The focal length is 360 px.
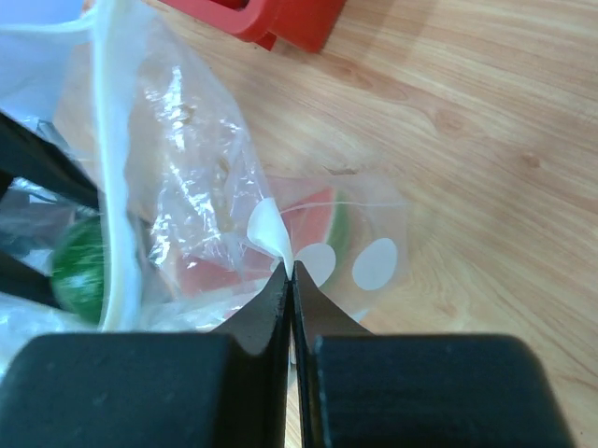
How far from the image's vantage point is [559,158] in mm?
175

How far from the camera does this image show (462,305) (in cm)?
19.9

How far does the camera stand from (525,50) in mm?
187

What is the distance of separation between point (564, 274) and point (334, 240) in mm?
119

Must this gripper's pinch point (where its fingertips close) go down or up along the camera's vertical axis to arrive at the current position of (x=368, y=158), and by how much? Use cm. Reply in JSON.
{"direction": "up", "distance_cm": 6.3}

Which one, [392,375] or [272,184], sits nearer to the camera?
[392,375]

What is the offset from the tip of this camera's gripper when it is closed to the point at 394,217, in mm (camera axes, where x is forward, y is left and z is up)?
(76, -63, 24)

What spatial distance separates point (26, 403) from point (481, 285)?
8.11 inches

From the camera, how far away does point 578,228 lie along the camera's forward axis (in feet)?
0.55

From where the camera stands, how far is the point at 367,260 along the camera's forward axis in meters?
0.23

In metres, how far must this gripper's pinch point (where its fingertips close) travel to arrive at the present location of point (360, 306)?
0.10

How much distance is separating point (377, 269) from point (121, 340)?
207mm

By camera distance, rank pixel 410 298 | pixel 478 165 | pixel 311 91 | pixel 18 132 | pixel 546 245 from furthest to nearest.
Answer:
pixel 311 91
pixel 410 298
pixel 478 165
pixel 546 245
pixel 18 132

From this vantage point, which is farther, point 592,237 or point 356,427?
point 592,237

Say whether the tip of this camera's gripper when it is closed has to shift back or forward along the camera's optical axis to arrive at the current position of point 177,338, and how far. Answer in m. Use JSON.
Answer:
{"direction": "back", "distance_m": 0.115}

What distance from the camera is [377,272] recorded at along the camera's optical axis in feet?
0.75

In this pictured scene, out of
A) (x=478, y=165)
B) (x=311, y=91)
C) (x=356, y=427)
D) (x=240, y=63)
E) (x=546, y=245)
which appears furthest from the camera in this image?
(x=240, y=63)

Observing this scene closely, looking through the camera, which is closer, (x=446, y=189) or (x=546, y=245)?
(x=546, y=245)

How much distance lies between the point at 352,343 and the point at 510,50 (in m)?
0.22

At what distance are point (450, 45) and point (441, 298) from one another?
14.8 centimetres

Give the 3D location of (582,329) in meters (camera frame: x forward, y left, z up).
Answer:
(0.166, -0.134, -0.050)

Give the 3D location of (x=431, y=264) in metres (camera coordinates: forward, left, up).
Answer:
(0.212, -0.080, -0.025)

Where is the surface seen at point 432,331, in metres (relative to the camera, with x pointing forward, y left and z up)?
(0.209, -0.080, -0.064)

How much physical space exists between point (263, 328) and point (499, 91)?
7.40 inches

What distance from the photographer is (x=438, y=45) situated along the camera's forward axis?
8.49 inches

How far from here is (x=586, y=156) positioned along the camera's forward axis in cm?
16.9

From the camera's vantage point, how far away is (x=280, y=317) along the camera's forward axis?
8.9cm
